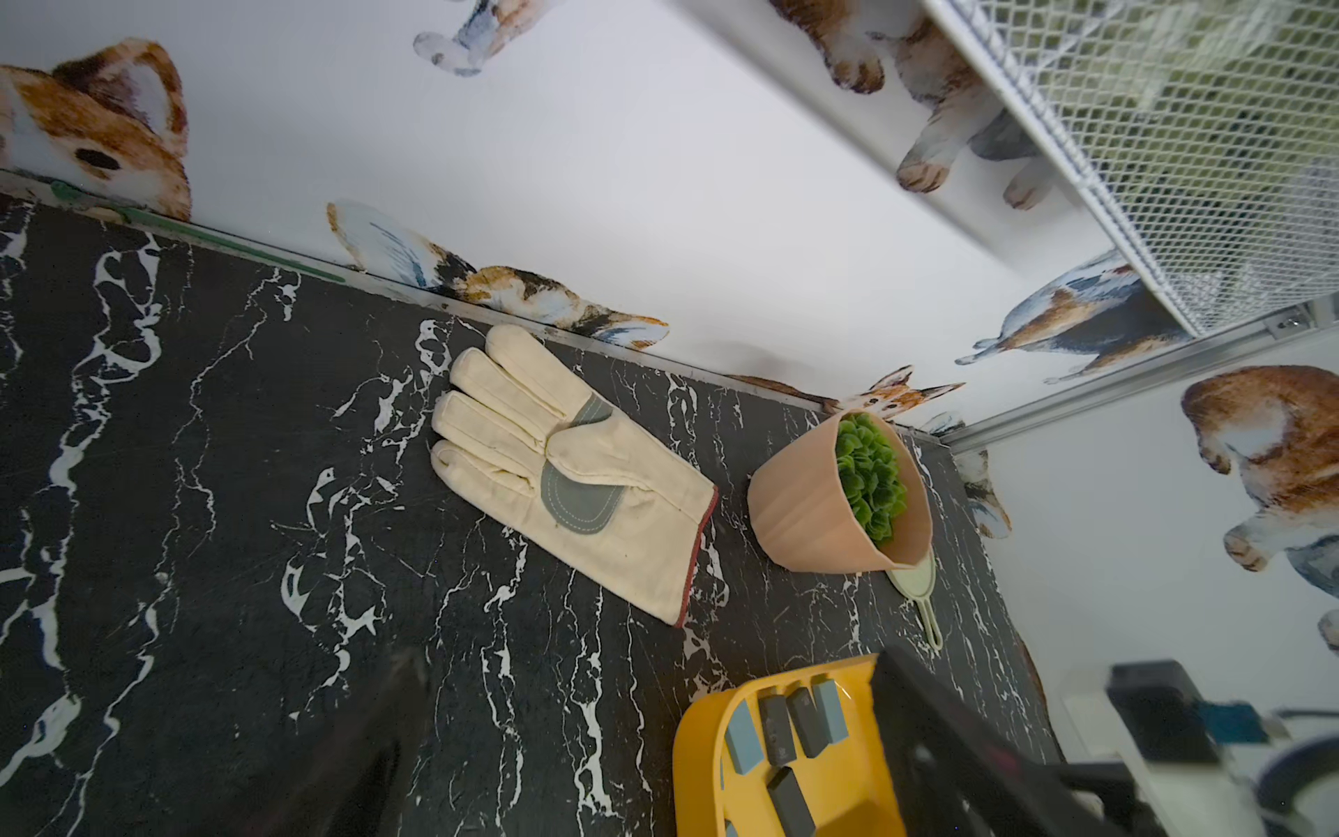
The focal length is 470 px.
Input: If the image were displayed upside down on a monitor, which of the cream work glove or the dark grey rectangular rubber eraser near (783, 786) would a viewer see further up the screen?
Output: the dark grey rectangular rubber eraser
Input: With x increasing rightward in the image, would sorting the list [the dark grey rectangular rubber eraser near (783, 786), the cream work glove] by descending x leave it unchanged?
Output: yes
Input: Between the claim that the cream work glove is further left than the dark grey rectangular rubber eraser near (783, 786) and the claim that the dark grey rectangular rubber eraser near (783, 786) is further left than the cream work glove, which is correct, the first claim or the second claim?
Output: the first claim
